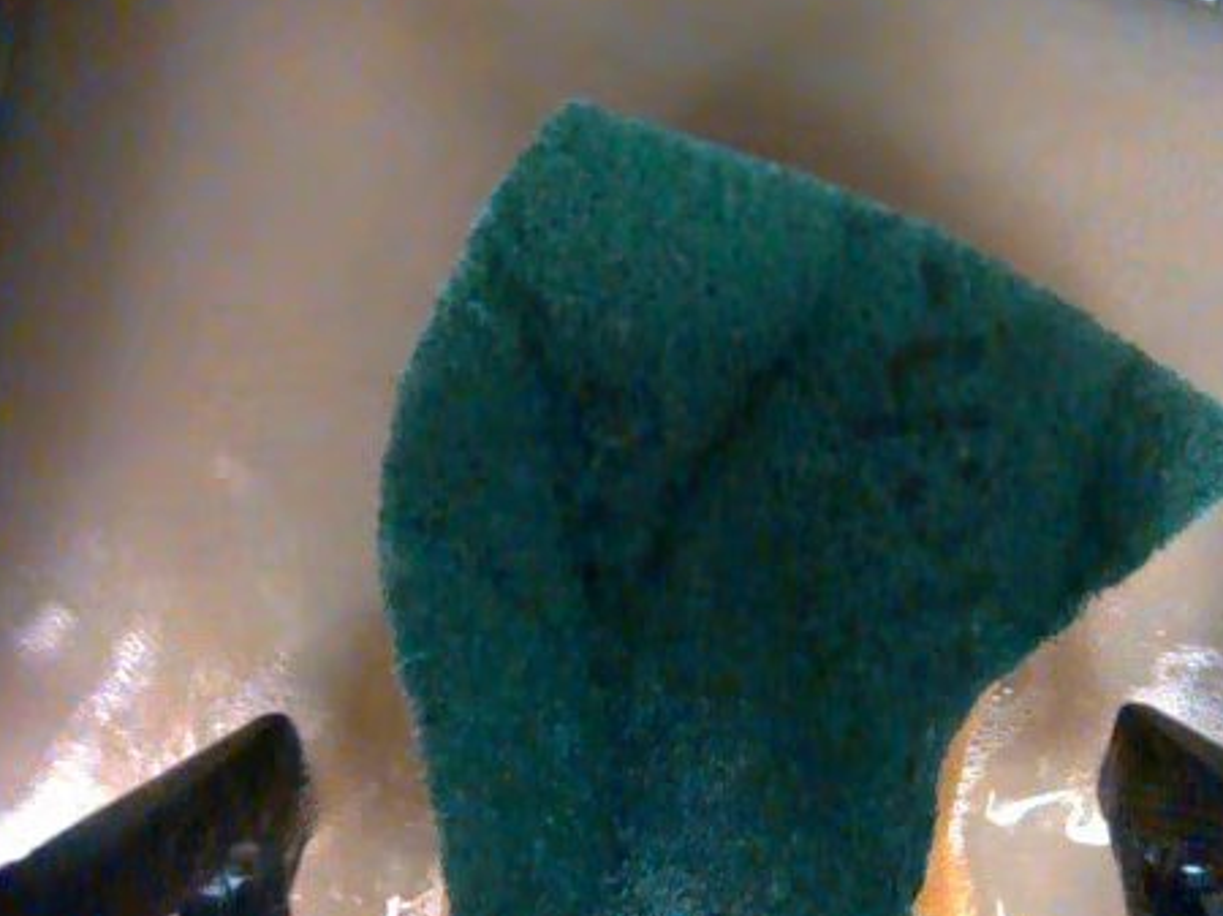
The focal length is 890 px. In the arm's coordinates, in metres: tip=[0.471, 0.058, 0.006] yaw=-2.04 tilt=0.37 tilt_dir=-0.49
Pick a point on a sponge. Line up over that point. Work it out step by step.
Sponge: pixel (784, 460)
Going straight down, the gripper lands at: (702, 761)
Gap right in the image ≈ 0.008 m
Gap up in the image ≈ 0.033 m
Image right, in the arm's axes = (cos(yaw), sin(yaw)) = (cos(-2.04), sin(-2.04)) = (-0.452, -0.892)
Image up, in the arm's axes = (-sin(yaw), cos(yaw)) = (0.892, -0.452)
Move = gap right × image right + gap up × image up = 0.008 × (-0.452, -0.892) + 0.033 × (0.892, -0.452) = (0.026, -0.022) m
Goal = tip + move = (0.471, 0.058) + (0.026, -0.022) = (0.497, 0.036) m
Distance to move = √(0.026² + (-0.022)²) = 0.034 m
Lined up already (within 0.02 m)? 0.034 ≥ 0.02, so no
